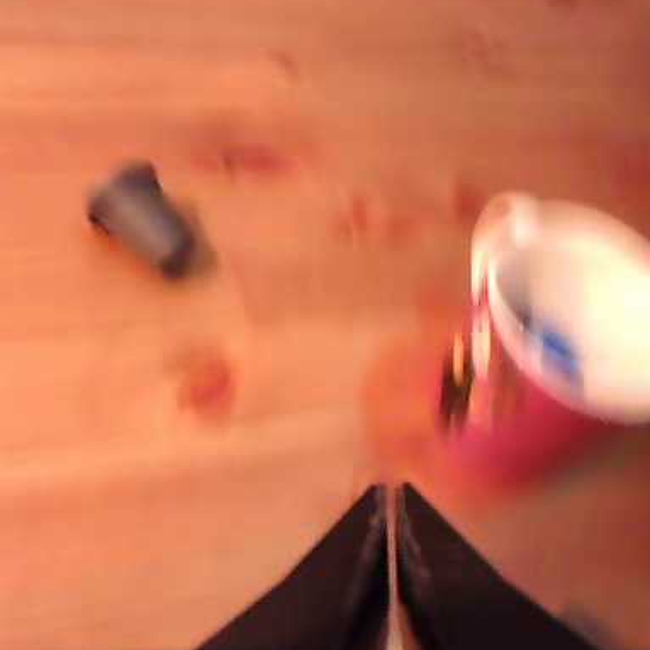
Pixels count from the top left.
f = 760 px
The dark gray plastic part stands 1.4 inches high.
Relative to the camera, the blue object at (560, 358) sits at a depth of 12.8 inches.
